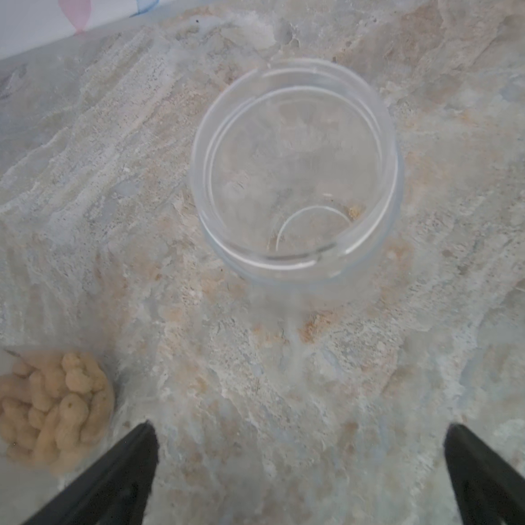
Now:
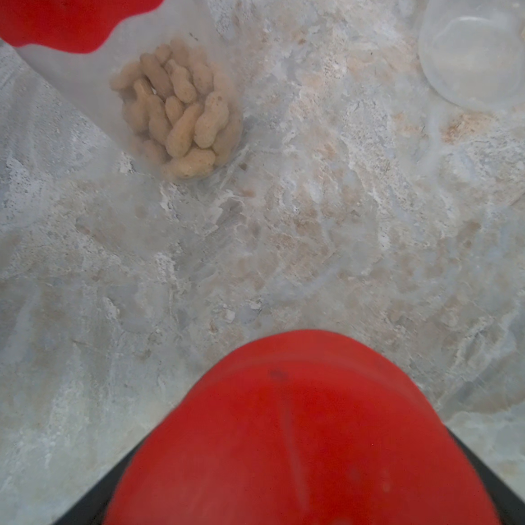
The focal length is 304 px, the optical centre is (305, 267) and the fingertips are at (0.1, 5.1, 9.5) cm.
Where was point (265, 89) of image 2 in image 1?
[134, 336]
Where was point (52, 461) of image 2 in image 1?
out of view
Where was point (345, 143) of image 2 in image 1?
[214, 371]
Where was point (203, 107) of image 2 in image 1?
[58, 415]
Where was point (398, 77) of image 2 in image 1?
[250, 286]
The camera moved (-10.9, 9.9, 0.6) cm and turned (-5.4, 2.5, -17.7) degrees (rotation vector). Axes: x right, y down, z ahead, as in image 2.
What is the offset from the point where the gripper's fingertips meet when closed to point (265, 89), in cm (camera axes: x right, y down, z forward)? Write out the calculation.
Same point in image 1: (134, 336)
Lens distortion: small, but non-square pixels can throw off triangulation
Estimated depth ~ 20.7 cm
Right of the camera ~ -2.7 cm
Down from the camera ~ -11.3 cm
Offset = (right, down, depth) - fingertips = (-2.7, -11.3, 20.7) - (0.1, 5.1, 9.5) = (-2.8, -16.4, 11.2) cm
Between the fingers? no
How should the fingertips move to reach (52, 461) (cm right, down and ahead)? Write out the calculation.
Same point in image 1: out of view, so can't triangulate
Estimated depth ~ 17.5 cm
Right of the camera ~ -14.6 cm
Down from the camera ~ 10.5 cm
Offset = (right, down, depth) - fingertips = (-14.6, 10.5, 17.5) - (0.1, 5.1, 9.5) = (-14.7, 5.4, 8.0) cm
Between the fingers? no
